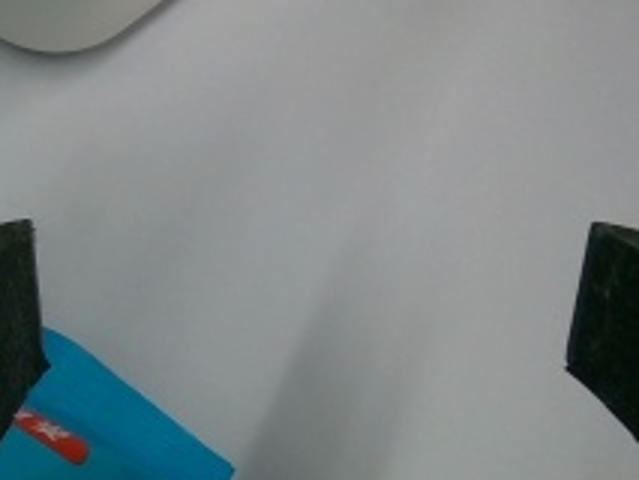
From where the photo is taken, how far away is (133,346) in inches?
6.99

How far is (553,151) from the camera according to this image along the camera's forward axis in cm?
24.2

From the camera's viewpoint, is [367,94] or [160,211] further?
[367,94]

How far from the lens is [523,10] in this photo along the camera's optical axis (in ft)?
0.897

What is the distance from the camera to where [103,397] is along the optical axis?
0.139 meters

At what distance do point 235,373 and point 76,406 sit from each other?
0.053 meters

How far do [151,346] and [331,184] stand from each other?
0.258ft

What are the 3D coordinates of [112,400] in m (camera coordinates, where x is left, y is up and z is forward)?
(0.045, -0.035, 0.139)

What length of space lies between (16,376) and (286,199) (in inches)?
5.18

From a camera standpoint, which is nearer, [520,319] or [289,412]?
[289,412]

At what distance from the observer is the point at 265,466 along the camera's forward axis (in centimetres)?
17.2

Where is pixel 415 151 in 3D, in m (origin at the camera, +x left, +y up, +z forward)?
(-0.032, 0.031, 0.229)

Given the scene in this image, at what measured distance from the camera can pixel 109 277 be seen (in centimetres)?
18.4

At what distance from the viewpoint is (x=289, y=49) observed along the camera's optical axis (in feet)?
0.781

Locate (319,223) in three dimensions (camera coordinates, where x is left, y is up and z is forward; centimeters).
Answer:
(0.1, 0.5, 20.8)

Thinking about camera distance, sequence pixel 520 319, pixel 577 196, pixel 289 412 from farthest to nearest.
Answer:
pixel 577 196
pixel 520 319
pixel 289 412

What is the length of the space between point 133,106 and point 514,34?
0.507ft

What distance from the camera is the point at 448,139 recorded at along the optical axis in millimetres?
235

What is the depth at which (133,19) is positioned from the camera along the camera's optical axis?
0.704 ft

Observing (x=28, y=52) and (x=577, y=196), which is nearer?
(x=28, y=52)

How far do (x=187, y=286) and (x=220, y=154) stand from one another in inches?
1.89

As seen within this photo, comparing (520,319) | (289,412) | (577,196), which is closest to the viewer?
(289,412)
